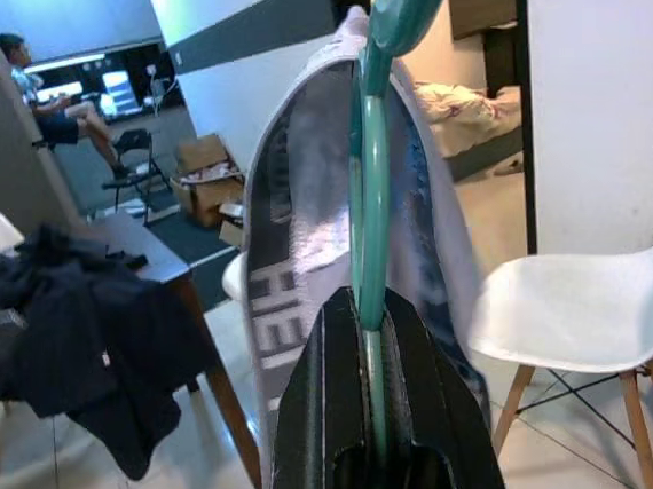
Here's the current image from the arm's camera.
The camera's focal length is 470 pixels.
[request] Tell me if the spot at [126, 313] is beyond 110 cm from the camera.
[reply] no
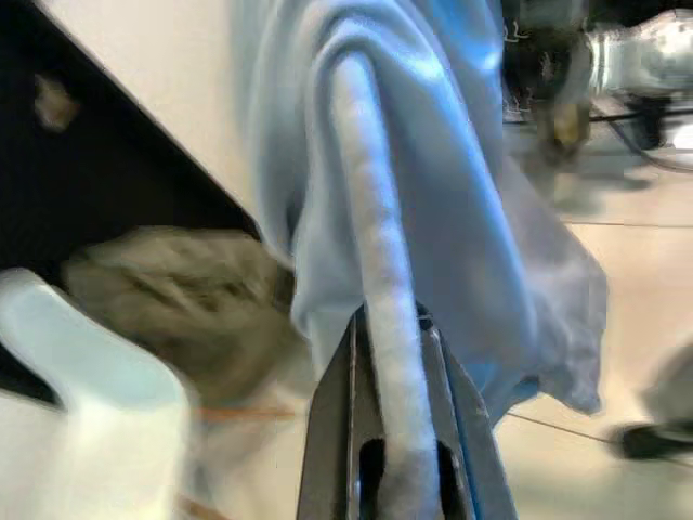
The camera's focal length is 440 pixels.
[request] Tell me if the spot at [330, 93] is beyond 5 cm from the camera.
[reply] yes
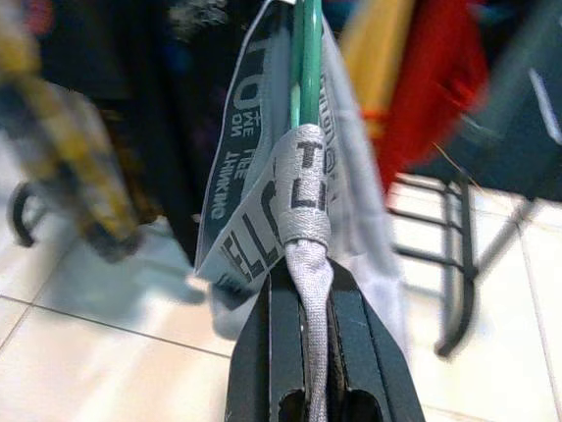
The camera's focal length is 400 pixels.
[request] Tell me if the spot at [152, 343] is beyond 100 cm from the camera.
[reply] no
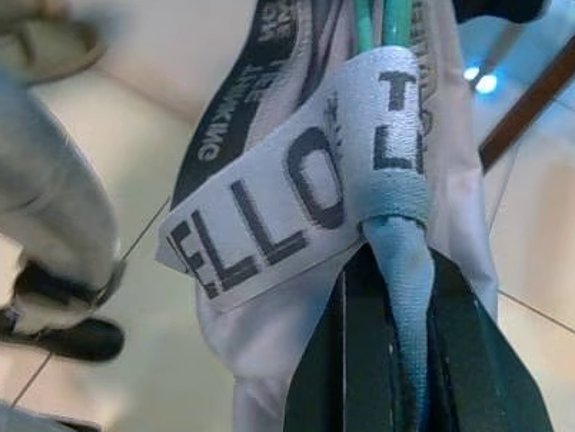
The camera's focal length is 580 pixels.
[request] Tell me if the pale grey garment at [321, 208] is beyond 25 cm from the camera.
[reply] no
